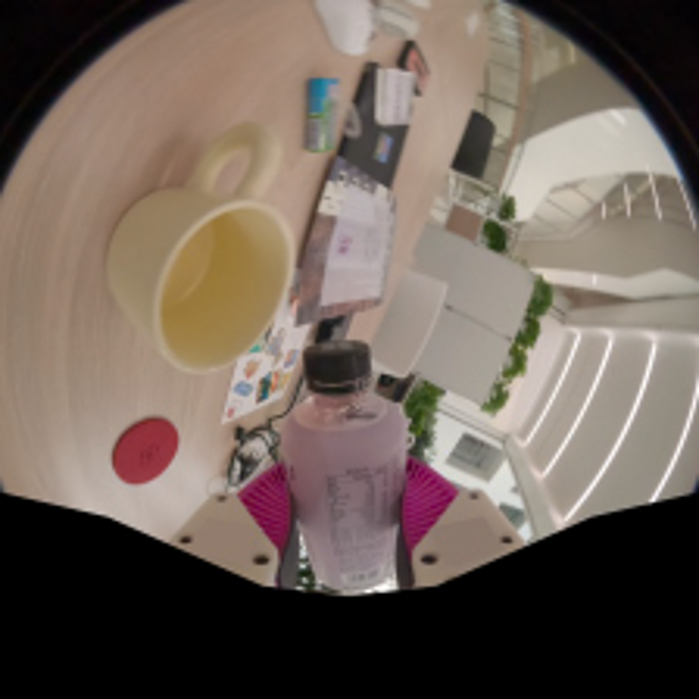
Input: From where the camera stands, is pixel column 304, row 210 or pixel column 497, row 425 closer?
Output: pixel column 304, row 210
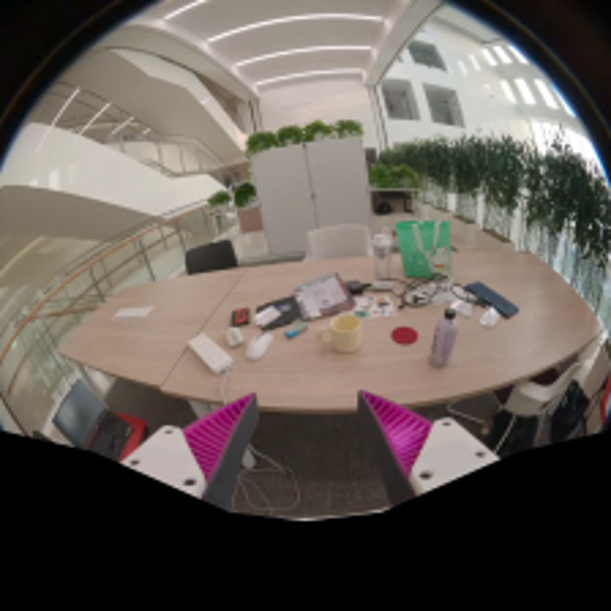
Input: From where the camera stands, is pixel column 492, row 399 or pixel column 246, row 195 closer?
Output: pixel column 492, row 399
